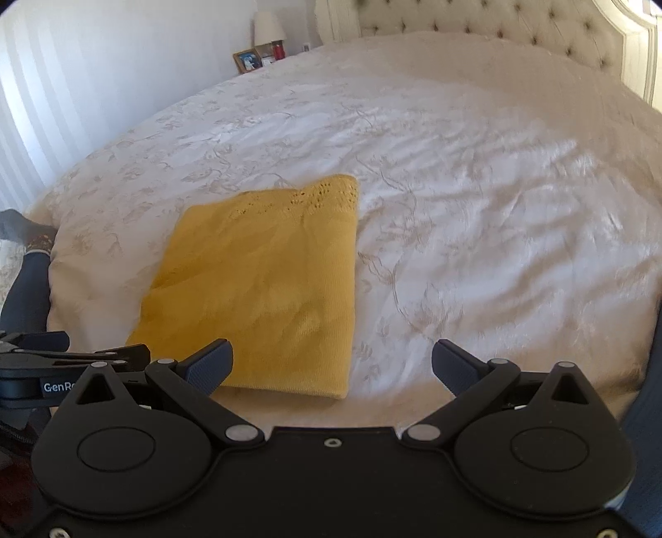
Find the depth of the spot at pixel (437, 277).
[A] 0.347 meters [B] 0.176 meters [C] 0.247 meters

C

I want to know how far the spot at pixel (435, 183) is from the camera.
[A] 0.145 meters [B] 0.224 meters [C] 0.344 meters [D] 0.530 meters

C

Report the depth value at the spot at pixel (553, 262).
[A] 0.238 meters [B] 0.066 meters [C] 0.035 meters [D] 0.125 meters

A

